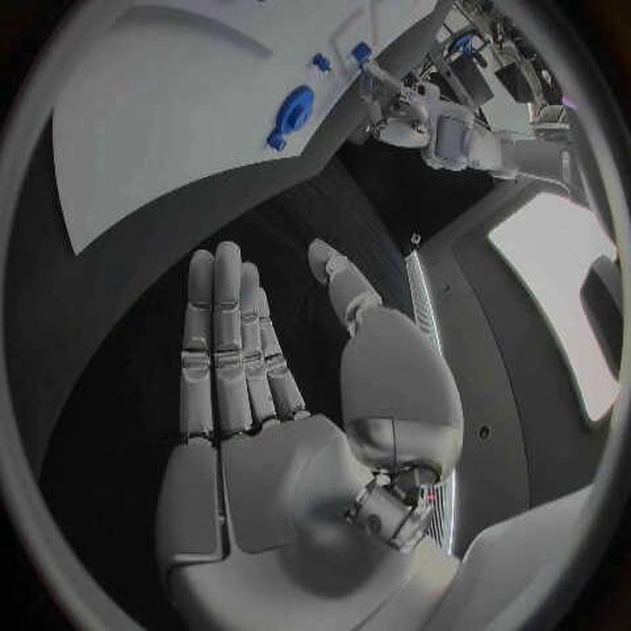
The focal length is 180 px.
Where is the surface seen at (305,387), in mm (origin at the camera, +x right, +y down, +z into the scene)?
(-17, 214, 626)

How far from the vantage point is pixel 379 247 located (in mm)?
1497

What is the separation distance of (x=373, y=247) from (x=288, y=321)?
3.577 feet

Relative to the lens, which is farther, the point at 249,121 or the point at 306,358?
the point at 306,358

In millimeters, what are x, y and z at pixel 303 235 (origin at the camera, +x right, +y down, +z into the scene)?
(-38, -323, 871)

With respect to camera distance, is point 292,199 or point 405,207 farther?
point 405,207

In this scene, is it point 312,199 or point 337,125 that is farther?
point 312,199

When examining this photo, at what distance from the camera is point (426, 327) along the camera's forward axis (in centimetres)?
144.0

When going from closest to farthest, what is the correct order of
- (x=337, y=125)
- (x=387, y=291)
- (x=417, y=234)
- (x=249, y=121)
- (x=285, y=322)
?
(x=249, y=121)
(x=337, y=125)
(x=285, y=322)
(x=387, y=291)
(x=417, y=234)

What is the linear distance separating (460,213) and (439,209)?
286 mm

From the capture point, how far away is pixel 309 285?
2.591ft

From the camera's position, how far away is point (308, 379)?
641 millimetres

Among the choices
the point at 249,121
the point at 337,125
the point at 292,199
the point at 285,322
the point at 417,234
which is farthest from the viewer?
the point at 417,234

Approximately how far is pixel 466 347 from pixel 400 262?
1037 mm

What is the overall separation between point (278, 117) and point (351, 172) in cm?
192.1

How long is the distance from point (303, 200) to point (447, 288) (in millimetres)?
1503

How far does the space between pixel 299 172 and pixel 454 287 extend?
1703 mm

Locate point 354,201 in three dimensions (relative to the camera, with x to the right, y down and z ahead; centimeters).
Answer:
(40.4, -83.1, 147.1)

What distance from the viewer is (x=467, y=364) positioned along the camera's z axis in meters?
1.01

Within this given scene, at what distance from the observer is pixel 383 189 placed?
66.76 inches

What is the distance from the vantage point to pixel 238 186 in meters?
0.23

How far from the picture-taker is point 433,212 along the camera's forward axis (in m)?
1.65

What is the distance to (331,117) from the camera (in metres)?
0.29
